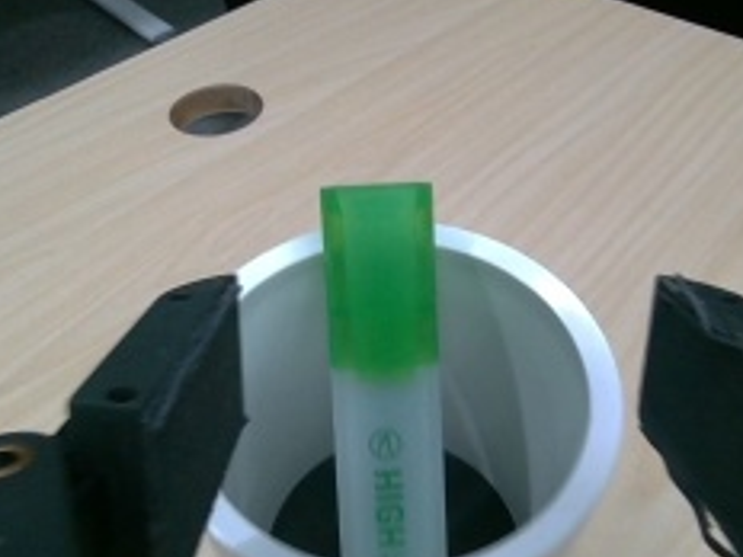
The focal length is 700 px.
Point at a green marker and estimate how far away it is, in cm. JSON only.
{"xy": [376, 216], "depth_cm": 13.0}
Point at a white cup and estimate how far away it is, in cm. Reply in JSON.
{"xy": [533, 408], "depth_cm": 16.7}
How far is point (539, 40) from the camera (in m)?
0.416
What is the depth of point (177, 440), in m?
0.074
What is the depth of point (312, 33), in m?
0.427
